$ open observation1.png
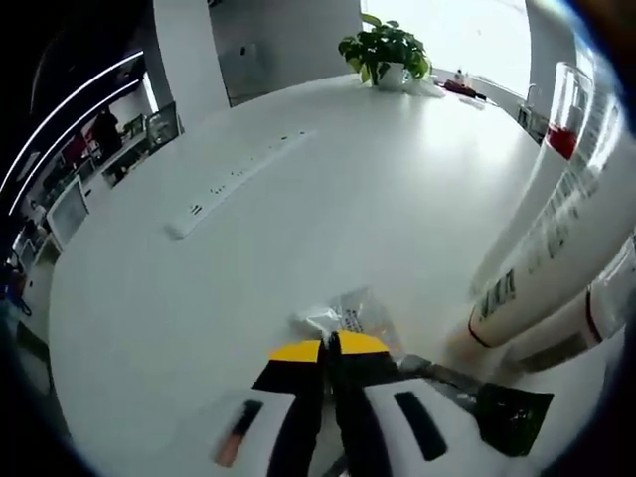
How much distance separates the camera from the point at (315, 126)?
36.6 cm

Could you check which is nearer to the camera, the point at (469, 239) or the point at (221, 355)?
the point at (221, 355)

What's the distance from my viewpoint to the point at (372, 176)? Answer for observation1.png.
23.0 cm

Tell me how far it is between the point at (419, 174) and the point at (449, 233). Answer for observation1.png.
9.7 cm

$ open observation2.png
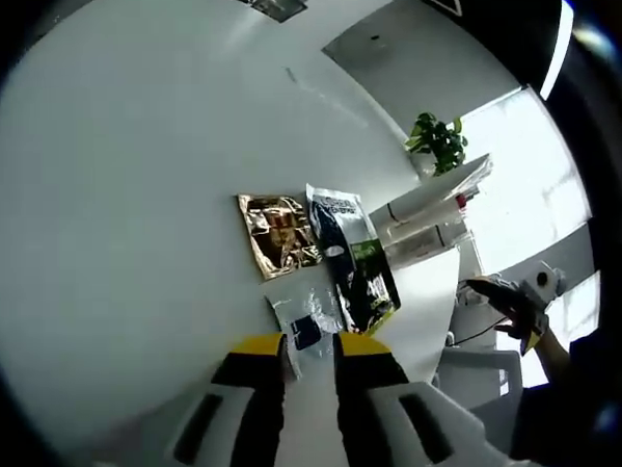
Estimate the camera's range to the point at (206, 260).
11.6 cm

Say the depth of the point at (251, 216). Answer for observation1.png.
20.6 cm

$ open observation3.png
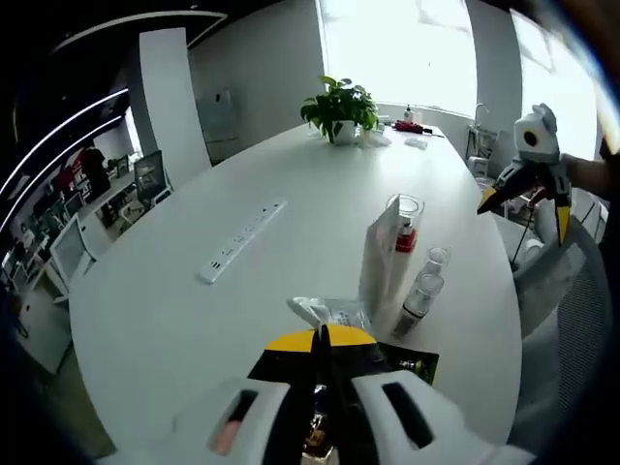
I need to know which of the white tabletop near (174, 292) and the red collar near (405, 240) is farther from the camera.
the white tabletop

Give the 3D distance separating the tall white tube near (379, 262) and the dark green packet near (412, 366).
16.5 cm

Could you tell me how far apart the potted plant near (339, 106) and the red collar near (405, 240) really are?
80.6 cm

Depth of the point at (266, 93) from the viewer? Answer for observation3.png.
224.7 cm

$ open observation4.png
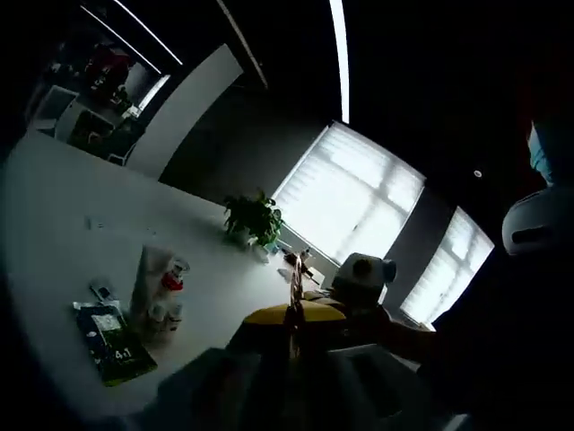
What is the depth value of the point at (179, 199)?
104.8 cm

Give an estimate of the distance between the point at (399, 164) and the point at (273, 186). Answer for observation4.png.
191.8 cm

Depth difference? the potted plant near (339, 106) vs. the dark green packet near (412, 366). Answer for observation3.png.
57.7 cm

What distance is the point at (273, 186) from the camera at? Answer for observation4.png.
272.4 cm

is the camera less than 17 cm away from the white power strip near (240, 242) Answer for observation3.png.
nope

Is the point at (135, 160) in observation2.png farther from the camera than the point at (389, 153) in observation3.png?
nope

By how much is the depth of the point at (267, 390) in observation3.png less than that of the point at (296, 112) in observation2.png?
22.0 cm

